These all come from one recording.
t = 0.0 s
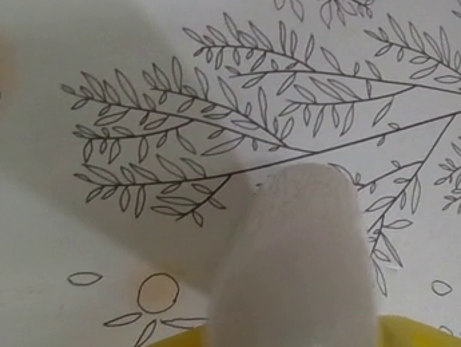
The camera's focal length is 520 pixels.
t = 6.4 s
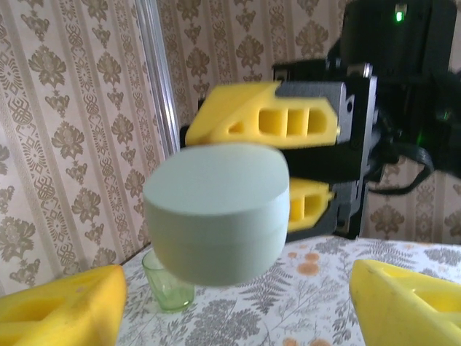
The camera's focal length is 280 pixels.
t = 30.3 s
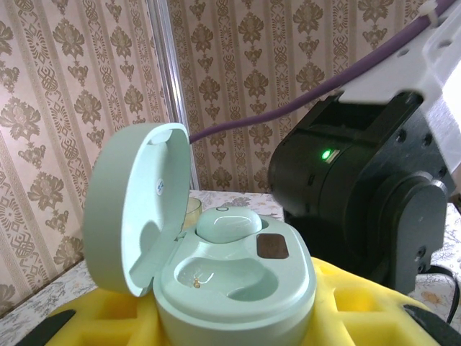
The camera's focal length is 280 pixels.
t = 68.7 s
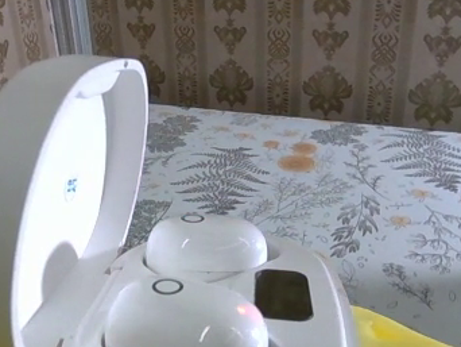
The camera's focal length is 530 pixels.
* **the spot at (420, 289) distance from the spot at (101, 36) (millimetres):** 617
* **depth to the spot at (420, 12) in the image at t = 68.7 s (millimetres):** 651
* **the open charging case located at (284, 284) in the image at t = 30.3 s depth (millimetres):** 63
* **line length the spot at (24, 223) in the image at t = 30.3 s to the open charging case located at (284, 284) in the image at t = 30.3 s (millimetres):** 573
